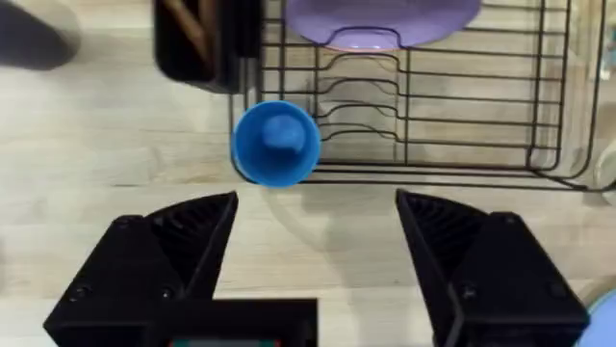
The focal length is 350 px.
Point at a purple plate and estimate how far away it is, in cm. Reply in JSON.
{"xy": [424, 20], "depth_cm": 36.7}
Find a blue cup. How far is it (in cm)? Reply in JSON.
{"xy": [276, 136], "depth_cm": 37.0}
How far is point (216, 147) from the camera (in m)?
0.42
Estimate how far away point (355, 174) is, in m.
0.44
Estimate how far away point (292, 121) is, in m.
0.36
